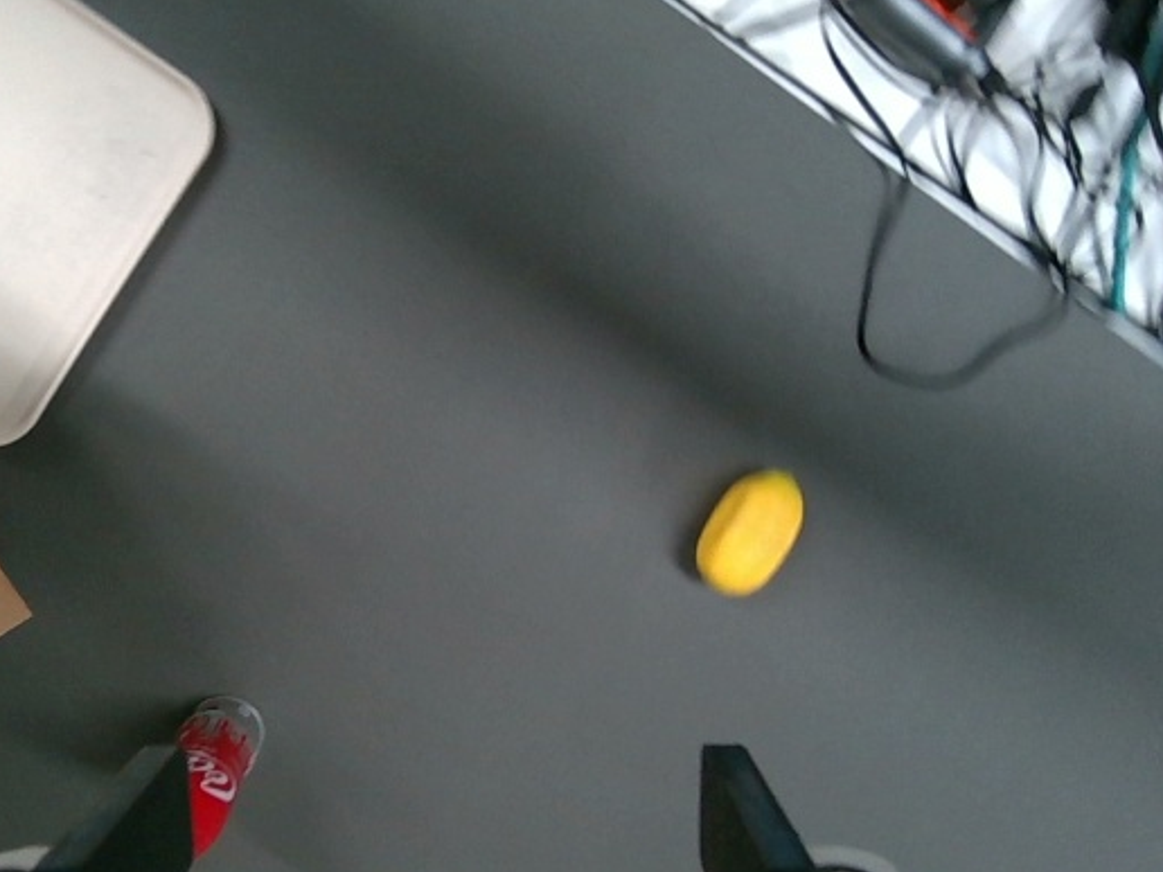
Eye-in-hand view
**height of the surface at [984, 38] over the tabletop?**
Measured up from the tabletop, the surface at [984, 38] is at 21 millimeters.

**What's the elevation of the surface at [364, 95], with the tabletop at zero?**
Relative to the tabletop, the height of the surface at [364, 95] is 0 millimeters.

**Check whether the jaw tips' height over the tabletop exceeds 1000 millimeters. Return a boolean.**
False.

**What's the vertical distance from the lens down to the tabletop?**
The camera is 580 millimeters above the tabletop.

